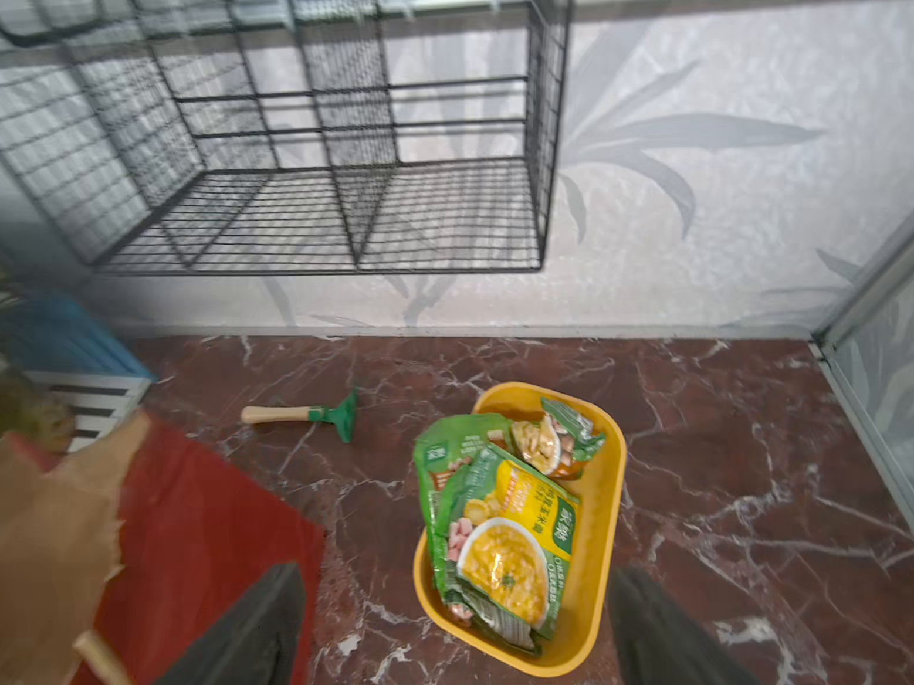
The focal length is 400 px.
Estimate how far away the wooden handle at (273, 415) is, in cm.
52.4
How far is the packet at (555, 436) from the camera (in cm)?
41.7
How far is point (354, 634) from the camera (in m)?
0.39
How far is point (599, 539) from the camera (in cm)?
38.1
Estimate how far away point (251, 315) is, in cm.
65.5
